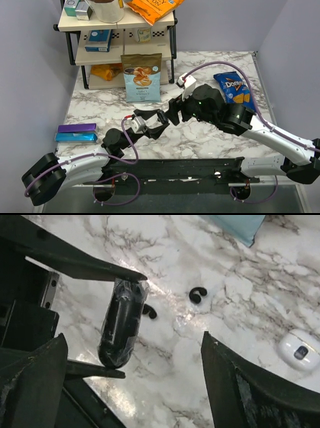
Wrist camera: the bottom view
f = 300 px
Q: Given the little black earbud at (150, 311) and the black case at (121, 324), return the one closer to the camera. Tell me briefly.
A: The black case, by the look of it.
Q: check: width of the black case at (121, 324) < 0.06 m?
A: Yes
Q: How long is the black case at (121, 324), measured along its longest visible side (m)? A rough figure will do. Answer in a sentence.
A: It measures roughly 0.06 m.
